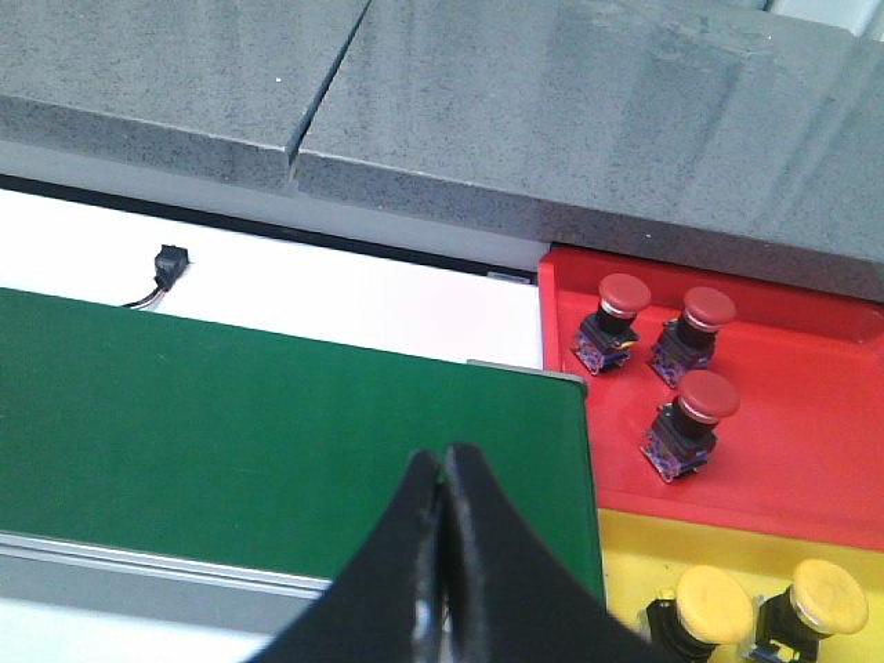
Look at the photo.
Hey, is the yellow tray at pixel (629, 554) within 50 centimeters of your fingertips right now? Yes.
